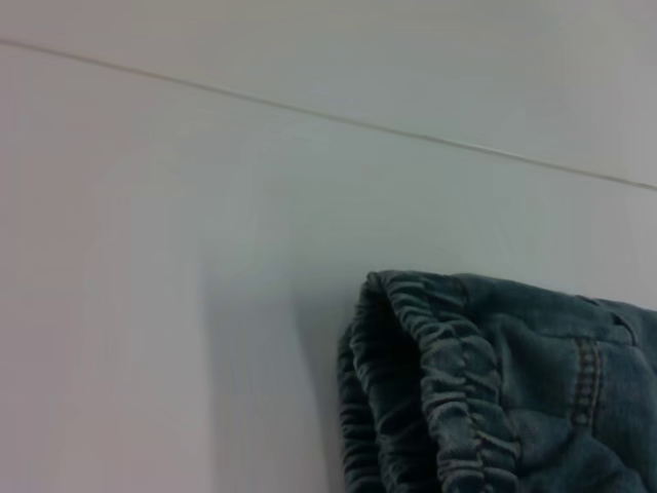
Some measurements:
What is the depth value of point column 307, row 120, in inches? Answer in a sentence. The distance from the camera to point column 307, row 120 is 13.3 inches.
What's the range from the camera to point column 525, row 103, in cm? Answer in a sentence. From where the picture was taken, point column 525, row 103 is about 44.7 centimetres away.
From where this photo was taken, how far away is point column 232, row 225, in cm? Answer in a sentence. The z-distance from the camera to point column 232, row 225 is 27.2 centimetres.
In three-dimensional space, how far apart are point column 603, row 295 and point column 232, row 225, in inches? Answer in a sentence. The actual distance between point column 603, row 295 and point column 232, row 225 is close to 8.2 inches.
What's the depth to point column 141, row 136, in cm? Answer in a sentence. From where the picture was taken, point column 141, row 136 is about 28.3 centimetres away.
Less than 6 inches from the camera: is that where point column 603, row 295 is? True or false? False
